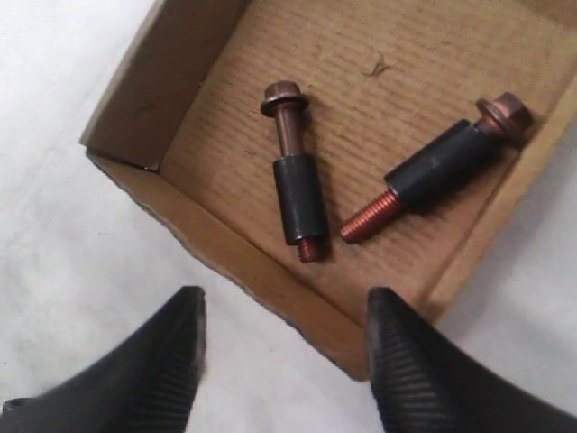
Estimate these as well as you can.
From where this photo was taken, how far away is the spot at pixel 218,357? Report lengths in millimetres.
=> 196
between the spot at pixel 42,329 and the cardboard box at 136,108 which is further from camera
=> spot at pixel 42,329
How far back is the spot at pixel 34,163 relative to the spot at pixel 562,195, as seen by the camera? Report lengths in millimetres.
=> 112
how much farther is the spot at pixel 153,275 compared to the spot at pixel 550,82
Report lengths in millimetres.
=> 57
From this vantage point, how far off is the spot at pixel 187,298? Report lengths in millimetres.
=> 105
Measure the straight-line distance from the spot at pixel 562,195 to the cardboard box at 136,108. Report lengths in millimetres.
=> 172
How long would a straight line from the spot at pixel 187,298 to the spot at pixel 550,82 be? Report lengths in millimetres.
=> 145
